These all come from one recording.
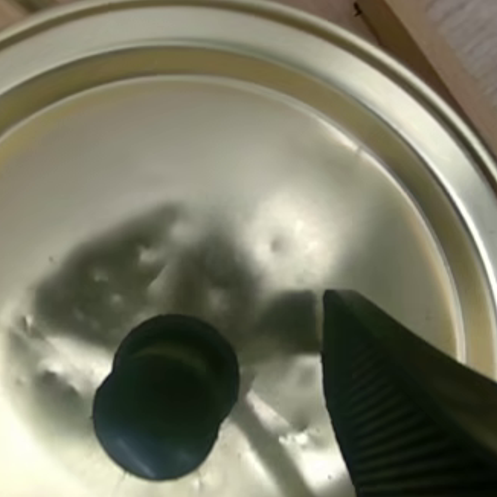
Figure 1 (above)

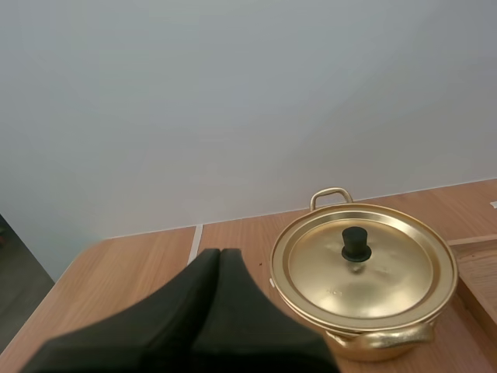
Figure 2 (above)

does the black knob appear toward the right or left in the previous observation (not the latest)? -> left
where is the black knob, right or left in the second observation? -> right
